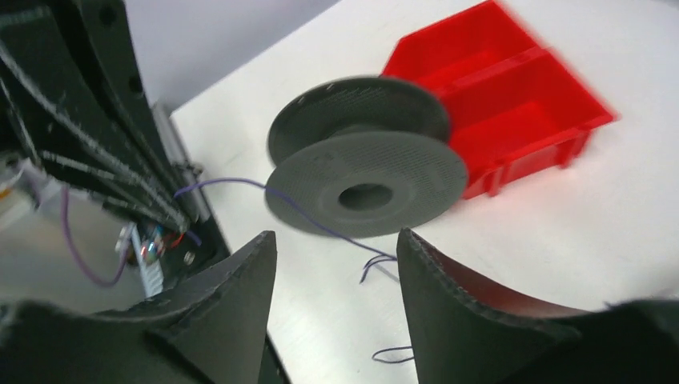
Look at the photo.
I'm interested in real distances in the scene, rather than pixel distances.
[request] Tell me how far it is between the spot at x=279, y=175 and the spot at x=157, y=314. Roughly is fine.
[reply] 24 cm
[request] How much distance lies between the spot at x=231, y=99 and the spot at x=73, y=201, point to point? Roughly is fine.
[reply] 38 cm
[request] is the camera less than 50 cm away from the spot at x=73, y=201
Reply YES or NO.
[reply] NO
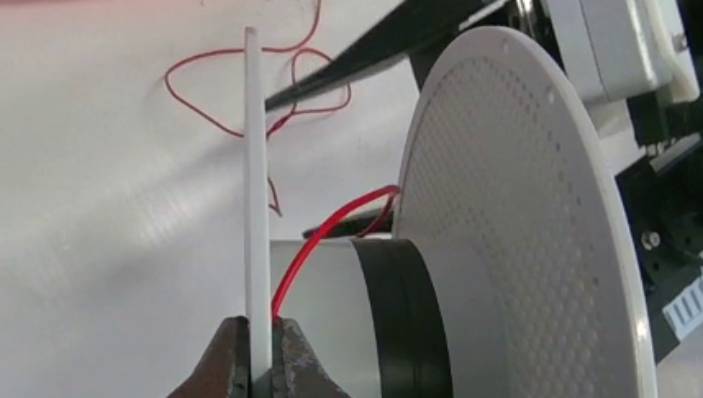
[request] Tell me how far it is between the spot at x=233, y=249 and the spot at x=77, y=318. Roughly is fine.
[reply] 10 cm
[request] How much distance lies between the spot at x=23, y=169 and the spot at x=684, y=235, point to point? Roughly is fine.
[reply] 48 cm
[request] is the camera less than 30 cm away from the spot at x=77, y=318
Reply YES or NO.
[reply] NO
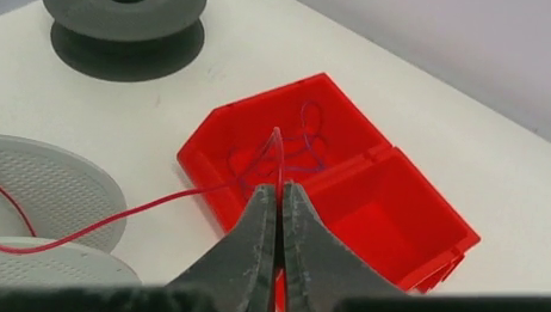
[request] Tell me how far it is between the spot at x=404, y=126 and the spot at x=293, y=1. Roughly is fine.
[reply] 29 cm
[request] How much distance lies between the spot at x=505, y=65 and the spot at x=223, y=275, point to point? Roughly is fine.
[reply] 68 cm
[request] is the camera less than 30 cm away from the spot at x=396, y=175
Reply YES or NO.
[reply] NO
